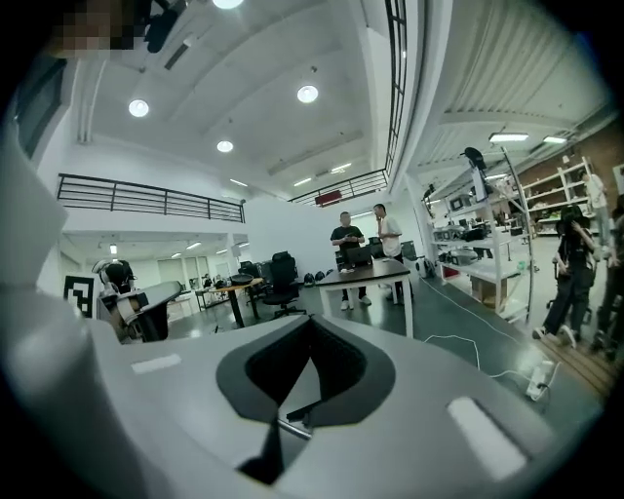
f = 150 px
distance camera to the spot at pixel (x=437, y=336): 3.2 feet.
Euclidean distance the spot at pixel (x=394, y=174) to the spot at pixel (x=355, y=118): 10.6 feet.
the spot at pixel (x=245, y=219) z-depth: 18.1 feet.
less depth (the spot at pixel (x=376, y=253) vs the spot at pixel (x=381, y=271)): The spot at pixel (x=381, y=271).
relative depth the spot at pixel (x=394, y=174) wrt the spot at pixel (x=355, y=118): -3.6 feet.
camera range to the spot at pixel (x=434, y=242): 7.8 feet.
